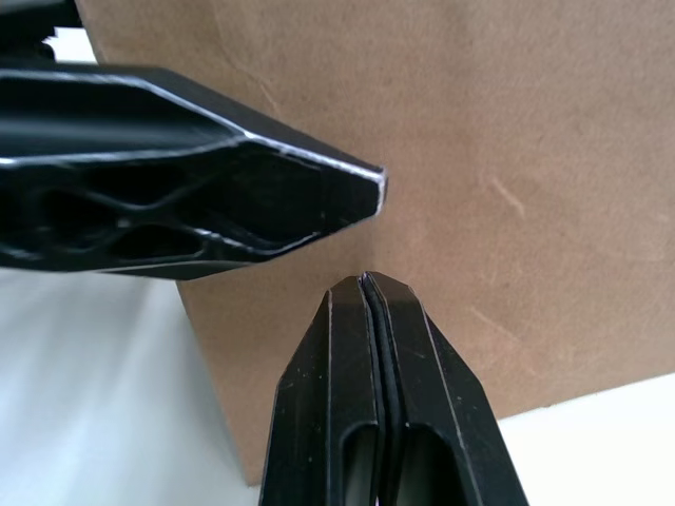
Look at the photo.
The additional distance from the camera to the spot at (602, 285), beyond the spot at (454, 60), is 0.04 metres.
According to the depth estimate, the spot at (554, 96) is 0.09 metres from the camera.
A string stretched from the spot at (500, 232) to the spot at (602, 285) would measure 0.04 metres.
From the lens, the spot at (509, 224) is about 0.10 metres away.
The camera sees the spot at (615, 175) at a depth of 0.10 metres.
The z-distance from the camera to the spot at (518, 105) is 0.09 metres.
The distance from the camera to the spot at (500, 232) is 0.10 metres.
